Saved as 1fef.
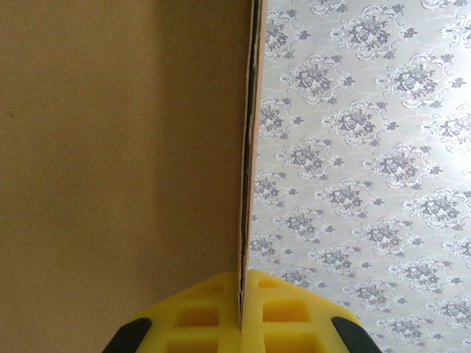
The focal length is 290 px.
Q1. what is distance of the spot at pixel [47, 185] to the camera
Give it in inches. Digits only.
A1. 4.8

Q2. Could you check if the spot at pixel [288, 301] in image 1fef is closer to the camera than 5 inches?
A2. yes

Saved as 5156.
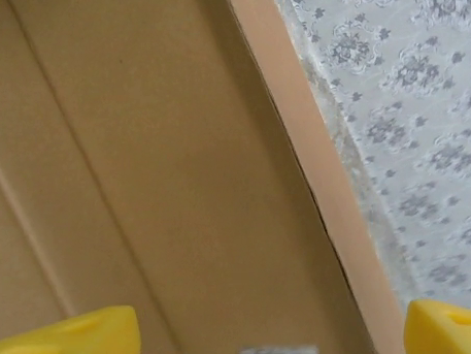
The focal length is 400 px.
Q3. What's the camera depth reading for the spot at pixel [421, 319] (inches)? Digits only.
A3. 3.3

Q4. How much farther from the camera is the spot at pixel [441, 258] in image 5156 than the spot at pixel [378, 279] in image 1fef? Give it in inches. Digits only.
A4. 2.8

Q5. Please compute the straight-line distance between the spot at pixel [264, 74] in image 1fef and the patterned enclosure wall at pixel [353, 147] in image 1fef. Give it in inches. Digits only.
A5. 6.8

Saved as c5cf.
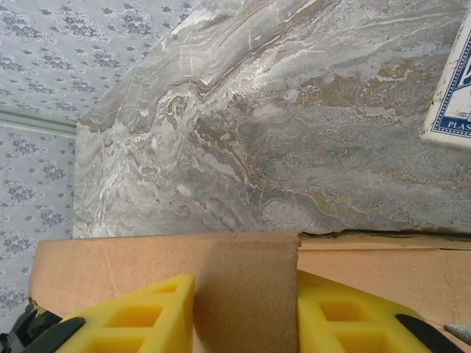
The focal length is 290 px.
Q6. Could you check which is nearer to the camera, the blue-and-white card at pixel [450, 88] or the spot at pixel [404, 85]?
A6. blue-and-white card at pixel [450, 88]

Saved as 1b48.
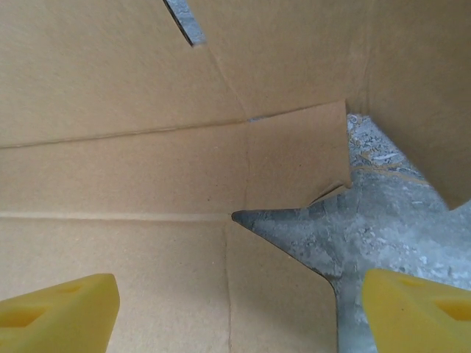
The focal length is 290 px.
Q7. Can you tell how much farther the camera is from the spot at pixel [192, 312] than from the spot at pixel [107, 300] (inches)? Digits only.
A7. 2.6

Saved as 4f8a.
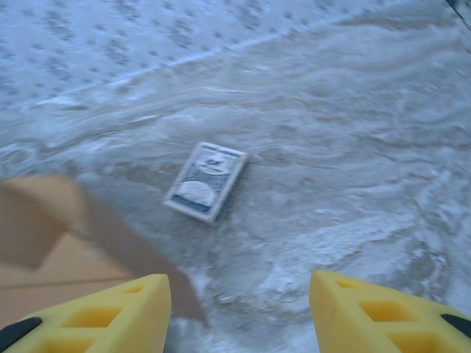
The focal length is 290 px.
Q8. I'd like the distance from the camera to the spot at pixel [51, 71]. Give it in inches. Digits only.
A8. 20.0

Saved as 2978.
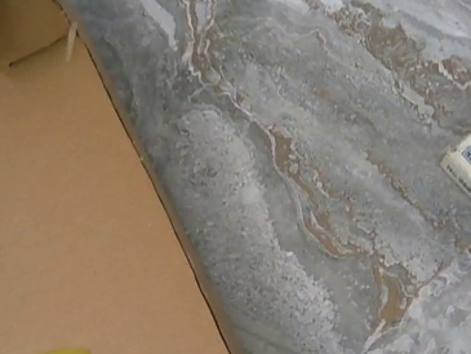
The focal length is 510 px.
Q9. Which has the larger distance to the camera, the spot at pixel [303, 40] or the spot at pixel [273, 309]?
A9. spot at pixel [303, 40]

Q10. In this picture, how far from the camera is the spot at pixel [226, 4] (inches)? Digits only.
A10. 12.9

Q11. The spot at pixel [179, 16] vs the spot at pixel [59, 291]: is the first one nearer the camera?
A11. no

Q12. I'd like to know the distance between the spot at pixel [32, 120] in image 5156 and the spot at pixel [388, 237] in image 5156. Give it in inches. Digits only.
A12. 17.6

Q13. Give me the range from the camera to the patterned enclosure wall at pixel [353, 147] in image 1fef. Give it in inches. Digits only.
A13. 16.5

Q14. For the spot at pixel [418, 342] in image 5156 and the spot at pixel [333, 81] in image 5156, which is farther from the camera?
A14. spot at pixel [333, 81] in image 5156

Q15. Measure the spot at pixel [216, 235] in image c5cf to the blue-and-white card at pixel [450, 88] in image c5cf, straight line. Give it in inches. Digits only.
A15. 6.9

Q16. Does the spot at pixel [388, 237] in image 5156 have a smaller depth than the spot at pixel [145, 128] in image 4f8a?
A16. no

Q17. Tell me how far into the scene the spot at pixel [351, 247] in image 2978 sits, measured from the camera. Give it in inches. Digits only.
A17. 10.4

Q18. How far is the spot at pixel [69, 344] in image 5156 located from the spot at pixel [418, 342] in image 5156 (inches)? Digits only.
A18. 2.8

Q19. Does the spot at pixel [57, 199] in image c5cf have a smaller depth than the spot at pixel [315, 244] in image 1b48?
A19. no

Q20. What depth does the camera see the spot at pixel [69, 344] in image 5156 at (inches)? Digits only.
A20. 3.0

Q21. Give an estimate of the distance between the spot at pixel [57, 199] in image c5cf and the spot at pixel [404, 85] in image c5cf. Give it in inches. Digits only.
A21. 30.4

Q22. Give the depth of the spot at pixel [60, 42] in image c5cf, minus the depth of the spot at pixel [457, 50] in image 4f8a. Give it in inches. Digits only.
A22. 4.9

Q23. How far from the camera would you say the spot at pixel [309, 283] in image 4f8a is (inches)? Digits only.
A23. 10.2

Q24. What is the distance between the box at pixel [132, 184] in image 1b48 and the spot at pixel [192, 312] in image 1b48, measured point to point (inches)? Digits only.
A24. 3.4

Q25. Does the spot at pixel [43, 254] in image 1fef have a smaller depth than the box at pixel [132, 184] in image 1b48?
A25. yes

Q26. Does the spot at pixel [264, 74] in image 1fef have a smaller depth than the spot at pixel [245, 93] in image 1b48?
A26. no

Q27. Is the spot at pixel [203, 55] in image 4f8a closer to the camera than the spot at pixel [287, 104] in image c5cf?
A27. no

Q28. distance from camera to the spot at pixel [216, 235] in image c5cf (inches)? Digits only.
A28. 3.6

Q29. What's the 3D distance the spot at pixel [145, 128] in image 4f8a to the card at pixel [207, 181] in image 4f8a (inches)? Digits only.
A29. 6.4

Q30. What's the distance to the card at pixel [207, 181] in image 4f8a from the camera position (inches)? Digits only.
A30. 12.6

